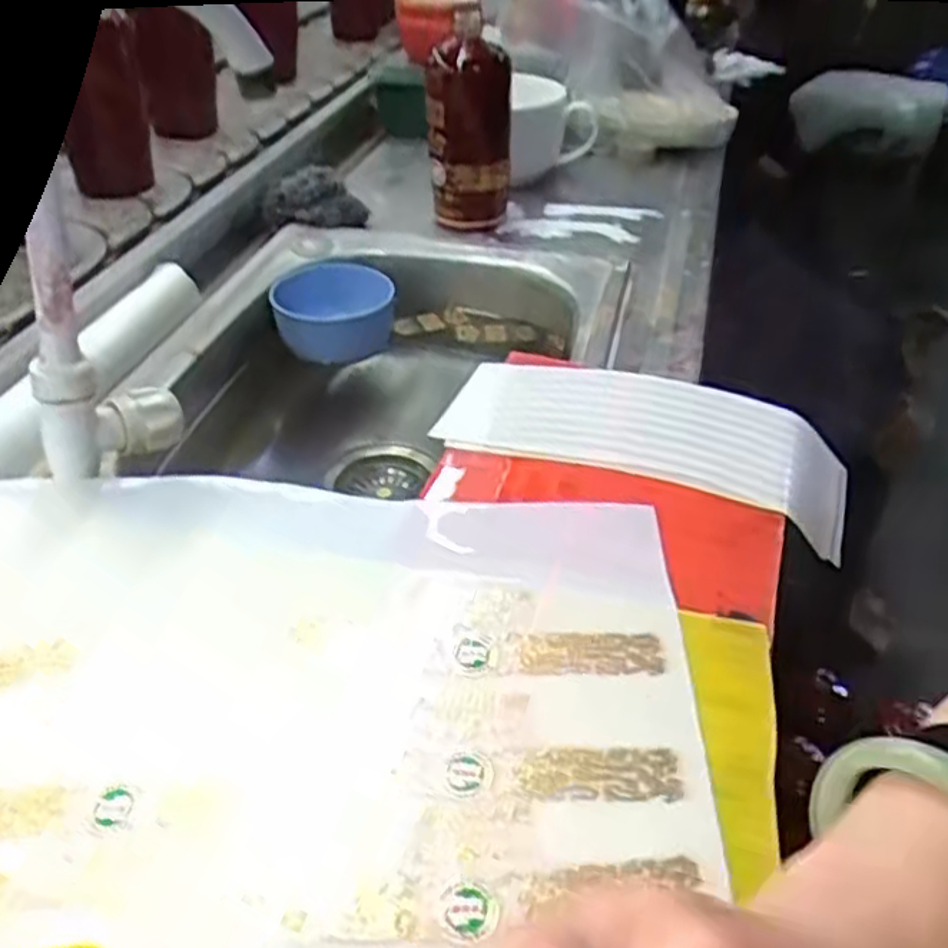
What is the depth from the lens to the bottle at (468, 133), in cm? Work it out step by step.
Opposite edges: (467, 41), (467, 231)
Actual size across the view ≈ 17.6 cm
Apparent size = 231 - 41 = 190 px
Focal length ≈ 880 px
Distance = focal length × actual size / apparent size = 880 × 17.6 / 190 = 81.5 cm
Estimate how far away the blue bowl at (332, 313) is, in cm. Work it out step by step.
Opposite edges: (268, 300), (395, 300)
Actual size across the view ≈ 11.5 cm
Apparent size = 395 - 268 = 127 px
Distance = focal length × actual size / apparent size = 880 × 11.5 / 127 = 79.7 cm
